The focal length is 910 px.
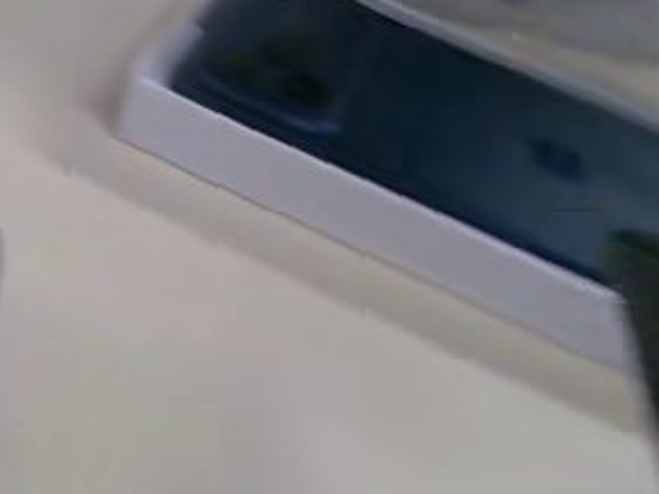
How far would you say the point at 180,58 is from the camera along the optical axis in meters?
0.214

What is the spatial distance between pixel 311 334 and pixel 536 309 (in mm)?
54

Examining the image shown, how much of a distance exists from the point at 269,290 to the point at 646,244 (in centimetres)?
12.7

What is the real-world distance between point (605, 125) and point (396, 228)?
8.4cm

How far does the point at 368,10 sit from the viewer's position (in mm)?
263

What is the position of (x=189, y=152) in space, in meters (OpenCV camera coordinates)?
(-0.034, -0.023, 0.218)

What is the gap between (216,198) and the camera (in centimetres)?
23.2

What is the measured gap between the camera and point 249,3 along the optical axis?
24.1 cm

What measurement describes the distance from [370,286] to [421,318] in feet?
0.047

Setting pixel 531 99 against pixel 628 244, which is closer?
pixel 628 244

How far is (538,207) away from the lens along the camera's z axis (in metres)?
0.225

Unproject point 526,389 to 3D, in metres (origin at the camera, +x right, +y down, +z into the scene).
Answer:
(0.046, 0.033, 0.223)

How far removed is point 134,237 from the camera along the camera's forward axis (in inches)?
8.37

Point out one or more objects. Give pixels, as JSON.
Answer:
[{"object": "phone", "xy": [446, 116]}]

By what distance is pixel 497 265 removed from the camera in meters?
0.215

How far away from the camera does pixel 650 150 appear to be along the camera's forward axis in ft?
0.866

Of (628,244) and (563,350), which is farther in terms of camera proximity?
(563,350)
